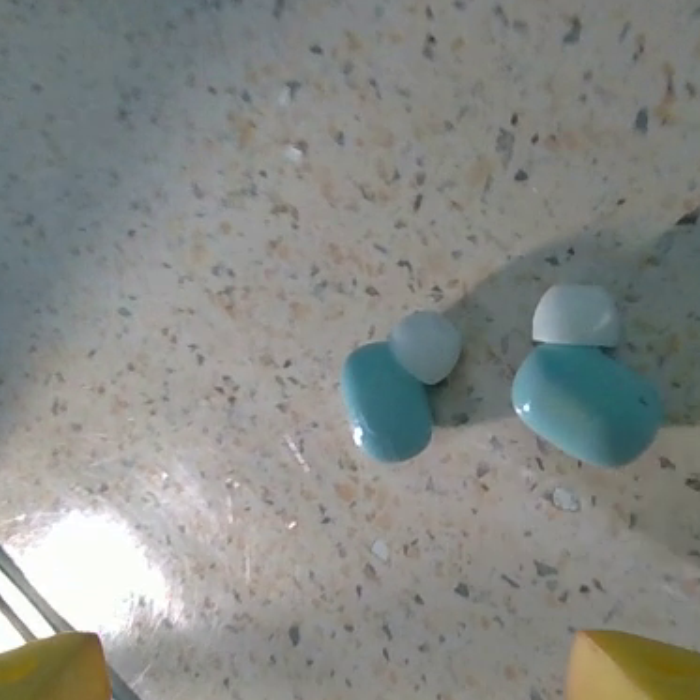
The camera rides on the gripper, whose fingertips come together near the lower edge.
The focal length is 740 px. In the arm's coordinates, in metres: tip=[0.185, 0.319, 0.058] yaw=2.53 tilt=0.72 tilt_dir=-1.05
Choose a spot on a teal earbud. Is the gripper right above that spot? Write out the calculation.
Teal earbud: at (389, 406)
Going straight down, the gripper lands at: (505, 554)
Offset right in the picture ≈ -0.015 m
Offset up in the picture ≈ 0.027 m
Picture right, in the arm's axes = (cos(yaw), sin(yaw)) = (cos(2.53), sin(2.53)) = (-0.819, 0.574)
Picture up, in the arm's axes = (-sin(yaw), cos(yaw)) = (-0.574, -0.819)
Move = offset right * picture right + offset up * picture up = -0.015 * (-0.819, 0.574) + 0.027 * (-0.574, -0.819) = (-0.003, -0.031) m
Goal = tip + move = (0.185, 0.319) + (-0.003, -0.031) = (0.182, 0.288) m
Distance to move = sqrt((-0.003)^2 + (-0.031)^2) = 0.031 m
Lined up (within 0.02 m)? 0.031 >= 0.02, so no
